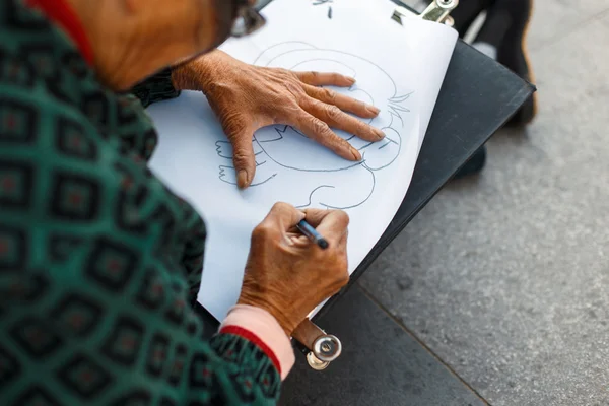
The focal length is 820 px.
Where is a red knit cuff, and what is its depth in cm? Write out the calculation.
Location: (253, 340)
Endpoints: (226, 326), (280, 364)
Apparent size = √((280 − 226)² + (364 − 326)²) = 66 px
Actual size ≈ 5.6 cm
Distance from the camera = focal length × actual size ÷ apparent size = 820 × 5.6 ÷ 66 = 69.6 cm
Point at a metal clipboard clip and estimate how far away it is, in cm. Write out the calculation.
Location: (318, 344)
Endpoints: (299, 324), (331, 361)
Apparent size = √((331 − 299)² + (361 − 324)²) = 49 px
Actual size ≈ 4.4 cm
Distance from the camera = focal length × actual size ÷ apparent size = 820 × 4.4 ÷ 49 = 73.6 cm
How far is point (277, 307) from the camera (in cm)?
71.7
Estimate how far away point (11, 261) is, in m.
0.534
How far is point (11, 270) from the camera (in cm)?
53.4
